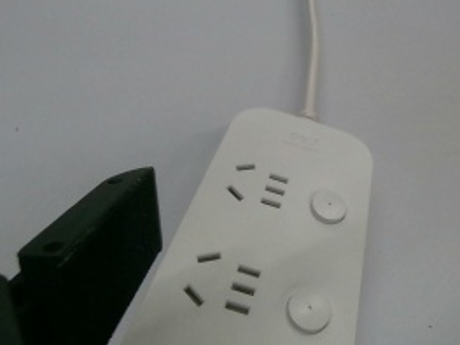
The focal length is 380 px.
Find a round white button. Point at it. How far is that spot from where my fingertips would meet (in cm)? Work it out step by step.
Where the fingertips would meet: at (314, 186), depth ~ 11.4 cm
Round white button: at (326, 202), depth ~ 15.0 cm
Forward = object depth - fingertip depth = 15.0 - 11.4 = 3.6 cm
Right of the fingertips ~ 0.8 cm
Down from the fingertips ~ 0.9 cm
Straight-line distance = sqrt(forward**2 + right**2 + down**2) = sqrt(3.6**2 + 0.8**2 + 0.9**2) = 3.8 cm
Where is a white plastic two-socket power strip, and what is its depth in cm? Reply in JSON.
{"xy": [249, 309], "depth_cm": 11.9}
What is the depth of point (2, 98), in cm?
19.5
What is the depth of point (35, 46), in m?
0.225
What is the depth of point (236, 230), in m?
0.136
